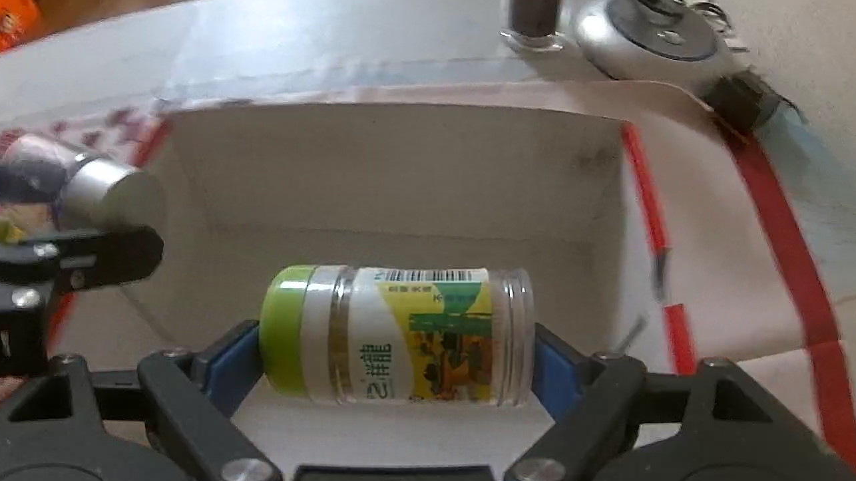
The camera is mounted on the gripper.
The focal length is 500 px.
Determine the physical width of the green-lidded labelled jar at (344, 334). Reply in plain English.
About 0.035 m.
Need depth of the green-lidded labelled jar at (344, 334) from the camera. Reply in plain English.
It's roughly 0.121 m from the lens.
